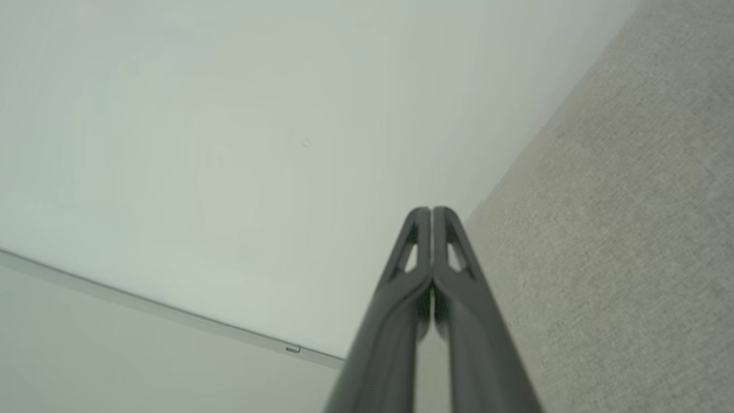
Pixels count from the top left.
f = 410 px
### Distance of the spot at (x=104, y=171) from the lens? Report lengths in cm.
Approx. 83.7 cm.

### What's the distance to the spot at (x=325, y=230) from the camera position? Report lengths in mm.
Approx. 840 mm.

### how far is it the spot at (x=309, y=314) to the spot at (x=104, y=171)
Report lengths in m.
Approx. 0.527 m.

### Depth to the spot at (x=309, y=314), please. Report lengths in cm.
Approx. 103.3 cm.

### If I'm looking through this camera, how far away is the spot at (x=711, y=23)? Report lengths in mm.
Approx. 217 mm.

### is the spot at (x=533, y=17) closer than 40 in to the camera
Yes.

